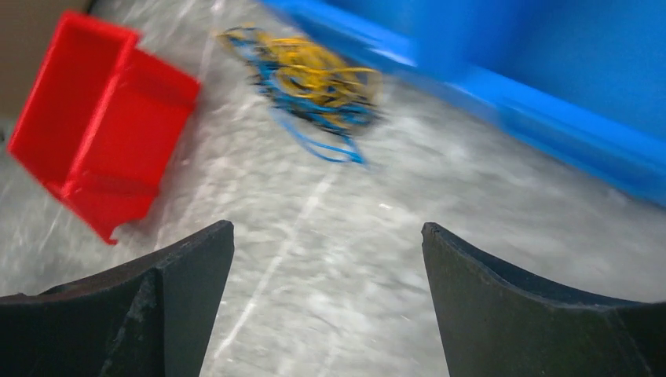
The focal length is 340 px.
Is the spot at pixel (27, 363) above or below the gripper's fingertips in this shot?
below
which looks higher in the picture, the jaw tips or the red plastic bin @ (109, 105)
the red plastic bin @ (109, 105)
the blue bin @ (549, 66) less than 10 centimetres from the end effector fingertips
no
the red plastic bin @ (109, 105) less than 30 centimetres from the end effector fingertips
yes
